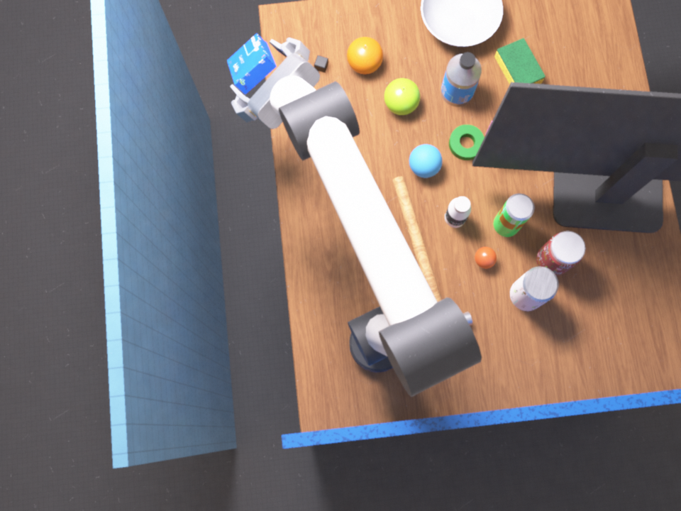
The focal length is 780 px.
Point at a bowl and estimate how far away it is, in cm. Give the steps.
Position in the image: (462, 20)
Edges: (425, 23), (499, 23)
Size in pixels = 499 - 425 = 74 px
Actual size: about 15.5 cm
Distance from the camera = focal length * actual size / size in pixels = 780 * 15.5 / 74 = 163.4 cm
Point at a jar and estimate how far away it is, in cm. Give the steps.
Position in the image: (561, 253)
Edges: (544, 267), (580, 237)
Size in pixels = sqrt((580 - 544)^2 + (267 - 237)^2) = 47 px
Actual size: about 9.2 cm
Distance from the camera = focal length * actual size / size in pixels = 780 * 9.2 / 47 = 152.7 cm
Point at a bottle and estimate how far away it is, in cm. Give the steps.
Position in the image: (461, 79)
Edges: (444, 73), (477, 84)
Size in pixels = sqrt((477 - 444)^2 + (84 - 73)^2) = 35 px
Actual size: about 6.7 cm
Distance from the camera = focal length * actual size / size in pixels = 780 * 6.7 / 35 = 149.3 cm
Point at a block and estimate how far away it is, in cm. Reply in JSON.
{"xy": [321, 64], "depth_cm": 163.7}
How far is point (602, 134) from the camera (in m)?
1.31
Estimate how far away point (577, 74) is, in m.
1.66
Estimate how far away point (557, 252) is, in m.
1.45
